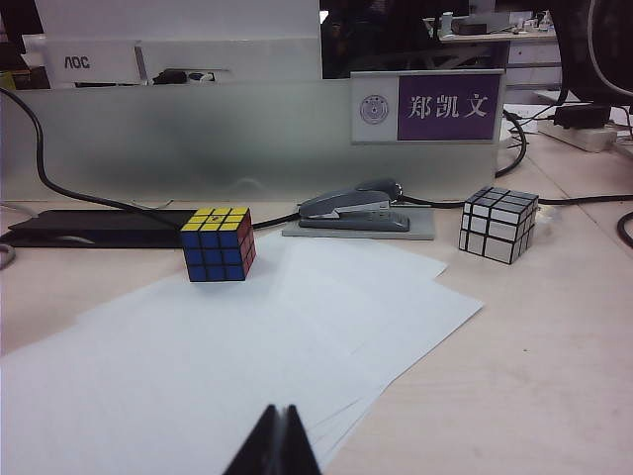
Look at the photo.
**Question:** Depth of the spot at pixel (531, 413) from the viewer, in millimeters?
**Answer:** 292 millimeters

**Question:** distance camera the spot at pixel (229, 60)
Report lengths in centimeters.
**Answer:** 70 centimeters

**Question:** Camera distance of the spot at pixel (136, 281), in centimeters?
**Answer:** 46 centimeters

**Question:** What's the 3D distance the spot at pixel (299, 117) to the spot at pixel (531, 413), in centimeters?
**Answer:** 43 centimeters

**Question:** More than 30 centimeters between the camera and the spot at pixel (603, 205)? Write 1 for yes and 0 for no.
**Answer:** 1

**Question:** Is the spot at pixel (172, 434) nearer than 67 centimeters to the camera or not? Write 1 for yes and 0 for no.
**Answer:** 1

